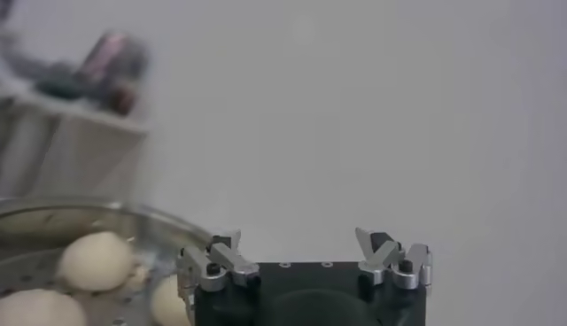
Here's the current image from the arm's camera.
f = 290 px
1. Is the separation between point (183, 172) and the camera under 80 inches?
Yes
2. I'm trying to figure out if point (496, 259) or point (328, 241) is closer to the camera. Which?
Point (496, 259)
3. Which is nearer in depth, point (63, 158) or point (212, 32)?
Point (212, 32)
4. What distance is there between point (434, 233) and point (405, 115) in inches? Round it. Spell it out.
Nine inches
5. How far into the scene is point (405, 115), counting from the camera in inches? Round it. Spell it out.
Twenty-two inches
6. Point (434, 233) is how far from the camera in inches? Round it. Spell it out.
Nineteen inches
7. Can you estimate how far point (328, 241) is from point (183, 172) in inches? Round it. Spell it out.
Nineteen inches
